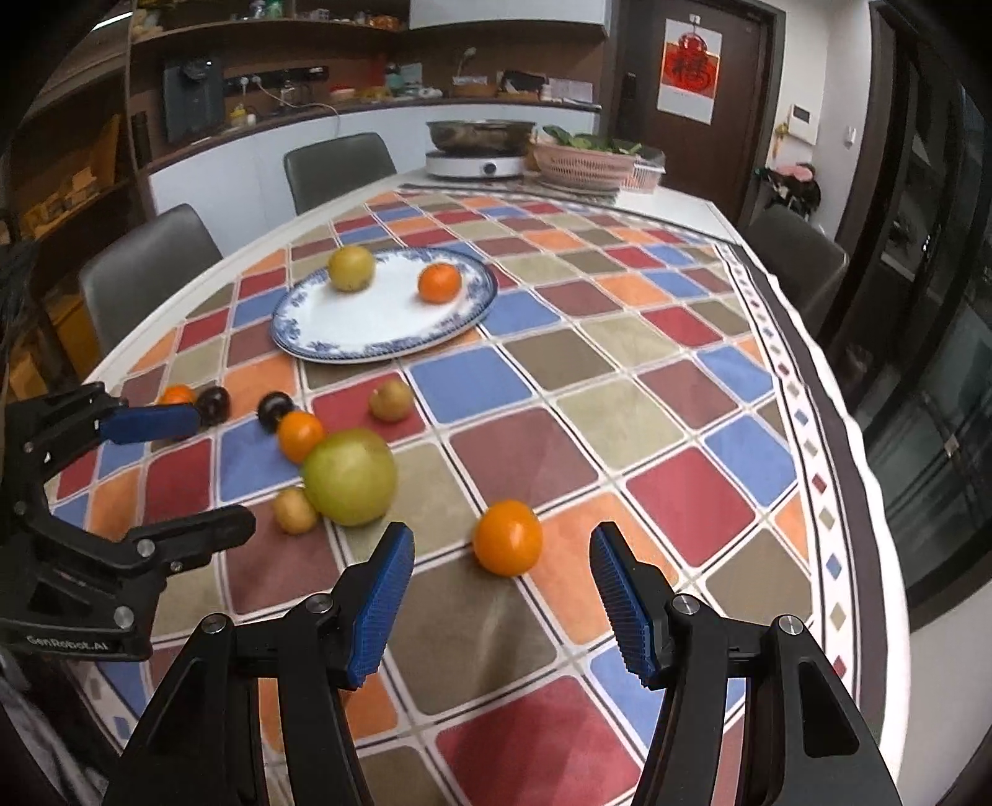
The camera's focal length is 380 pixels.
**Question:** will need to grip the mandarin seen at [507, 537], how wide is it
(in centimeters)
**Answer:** Around 3.2 centimeters

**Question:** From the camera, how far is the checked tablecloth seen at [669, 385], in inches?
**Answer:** Around 10.8 inches

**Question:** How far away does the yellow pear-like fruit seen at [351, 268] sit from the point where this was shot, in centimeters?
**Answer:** Around 32.5 centimeters

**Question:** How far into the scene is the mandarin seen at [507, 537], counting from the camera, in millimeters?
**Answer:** Around 160 millimeters

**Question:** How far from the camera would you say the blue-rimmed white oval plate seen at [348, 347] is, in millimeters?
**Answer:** Around 276 millimeters

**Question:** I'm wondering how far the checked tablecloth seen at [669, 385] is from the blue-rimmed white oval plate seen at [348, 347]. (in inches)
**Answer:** Around 9.9 inches

